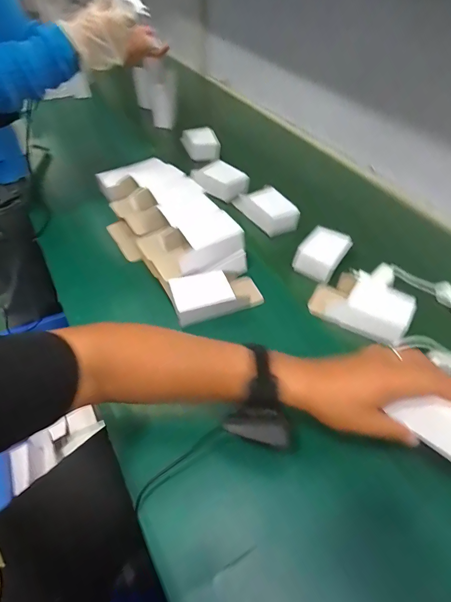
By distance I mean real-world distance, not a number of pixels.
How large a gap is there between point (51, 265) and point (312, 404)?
1.978 feet

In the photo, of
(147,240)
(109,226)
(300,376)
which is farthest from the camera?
(109,226)

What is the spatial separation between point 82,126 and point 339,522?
1269mm

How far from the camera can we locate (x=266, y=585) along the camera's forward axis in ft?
1.182

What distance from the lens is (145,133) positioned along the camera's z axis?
1.149m

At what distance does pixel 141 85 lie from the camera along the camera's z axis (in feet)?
3.559

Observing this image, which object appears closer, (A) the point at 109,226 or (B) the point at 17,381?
(B) the point at 17,381

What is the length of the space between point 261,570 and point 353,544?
10.3 centimetres

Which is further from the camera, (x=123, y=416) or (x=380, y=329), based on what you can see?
(x=380, y=329)

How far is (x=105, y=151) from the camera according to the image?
44.76 inches

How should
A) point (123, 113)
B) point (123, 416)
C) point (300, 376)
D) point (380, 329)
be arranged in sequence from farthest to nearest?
point (123, 113)
point (380, 329)
point (123, 416)
point (300, 376)

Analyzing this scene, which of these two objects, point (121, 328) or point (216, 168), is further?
point (216, 168)

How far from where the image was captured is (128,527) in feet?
1.981

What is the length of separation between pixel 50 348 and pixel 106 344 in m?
0.052

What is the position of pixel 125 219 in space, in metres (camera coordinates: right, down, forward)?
(-0.193, -0.156, 0.699)

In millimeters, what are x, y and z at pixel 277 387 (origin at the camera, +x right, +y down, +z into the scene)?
(50, 83, 351)

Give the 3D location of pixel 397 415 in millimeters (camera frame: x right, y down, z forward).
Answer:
(170, 113, 360)

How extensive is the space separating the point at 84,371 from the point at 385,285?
1.547 feet

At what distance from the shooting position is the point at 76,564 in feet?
1.863

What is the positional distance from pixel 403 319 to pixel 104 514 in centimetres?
56.1

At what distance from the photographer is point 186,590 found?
1.156 feet

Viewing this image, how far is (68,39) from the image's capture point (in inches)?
22.02

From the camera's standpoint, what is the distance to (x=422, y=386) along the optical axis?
331 millimetres
